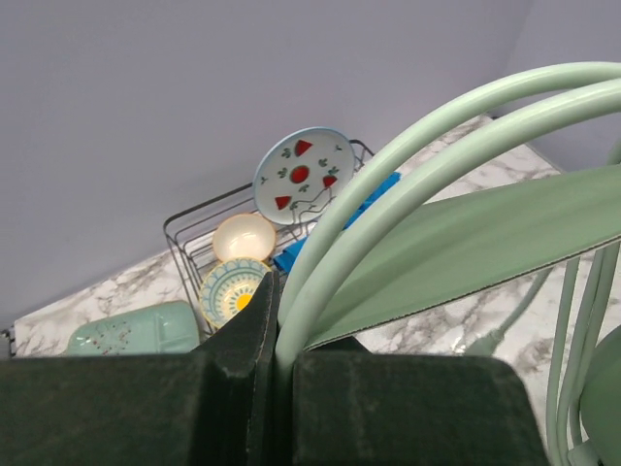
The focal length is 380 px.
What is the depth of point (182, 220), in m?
0.701
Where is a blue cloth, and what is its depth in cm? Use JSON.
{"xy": [285, 259], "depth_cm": 63.7}
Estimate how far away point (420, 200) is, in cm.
7.0
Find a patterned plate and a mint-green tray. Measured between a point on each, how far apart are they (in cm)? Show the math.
Patterned plate: at (307, 169), depth ≈ 69.3 cm
Mint-green tray: at (165, 327), depth ≈ 65.4 cm
Offset across the image ≈ 37.1 cm
Depth offset = 69.3 − 65.4 = 3.9 cm
Distance = √(offset across the image² + depth offset²) = √(37.1² + 3.9²) = 37.3 cm
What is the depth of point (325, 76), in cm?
64.3
